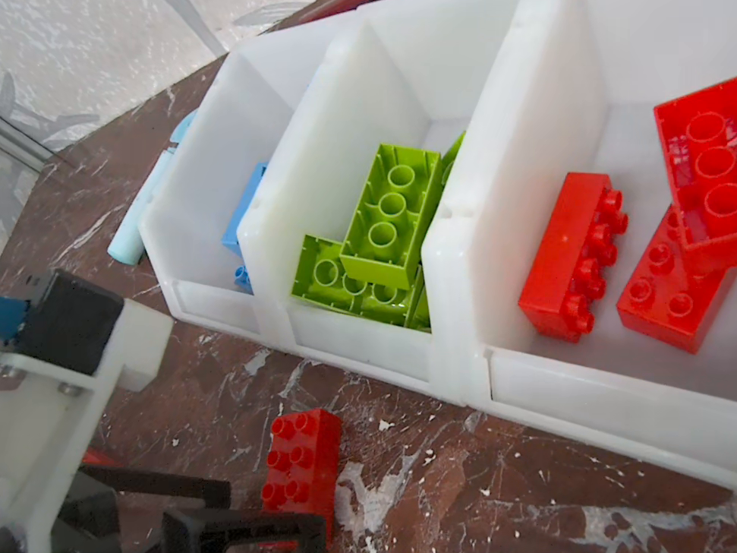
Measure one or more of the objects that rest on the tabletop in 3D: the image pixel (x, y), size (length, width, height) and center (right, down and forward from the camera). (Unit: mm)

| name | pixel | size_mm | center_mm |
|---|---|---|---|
| red plastic object | [565, 277] | [67, 26, 36] | [94, -2, 217] |

